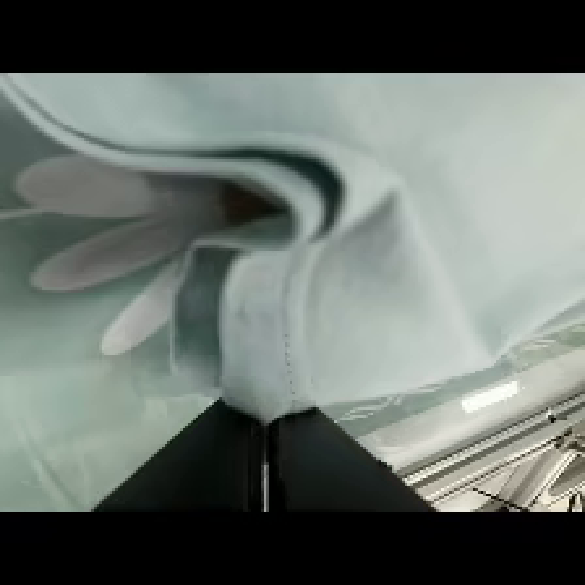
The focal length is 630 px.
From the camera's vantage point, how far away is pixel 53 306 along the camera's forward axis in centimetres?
14.1

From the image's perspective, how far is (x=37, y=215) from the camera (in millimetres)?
124

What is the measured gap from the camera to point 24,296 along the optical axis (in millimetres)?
135

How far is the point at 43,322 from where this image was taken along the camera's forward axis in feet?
0.47

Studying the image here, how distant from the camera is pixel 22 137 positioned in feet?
0.37

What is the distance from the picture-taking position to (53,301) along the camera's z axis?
0.459 ft

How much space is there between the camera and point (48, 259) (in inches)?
5.19
